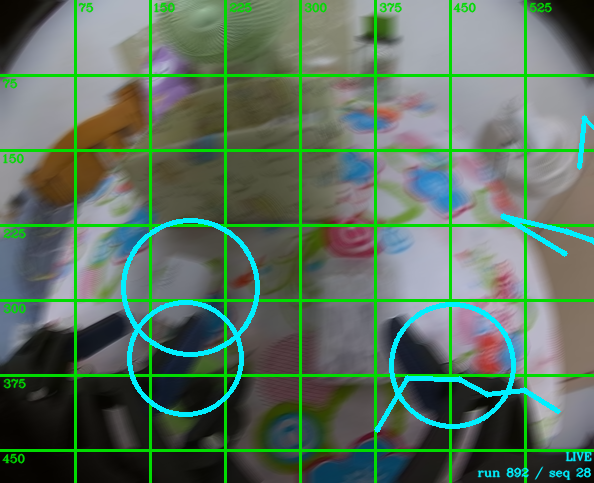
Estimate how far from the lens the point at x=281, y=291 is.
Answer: roughly 17.9 cm
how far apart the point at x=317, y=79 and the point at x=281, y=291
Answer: roughly 23.5 cm
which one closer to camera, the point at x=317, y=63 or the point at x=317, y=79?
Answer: the point at x=317, y=79
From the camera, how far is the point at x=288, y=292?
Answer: roughly 17.7 cm
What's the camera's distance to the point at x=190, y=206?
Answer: roughly 19.5 cm
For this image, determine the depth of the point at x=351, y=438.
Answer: roughly 11.4 cm
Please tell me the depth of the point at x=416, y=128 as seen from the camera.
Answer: roughly 29.0 cm
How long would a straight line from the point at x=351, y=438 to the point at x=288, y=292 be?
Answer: roughly 12.2 cm
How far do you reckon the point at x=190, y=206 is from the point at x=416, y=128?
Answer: roughly 34.6 cm
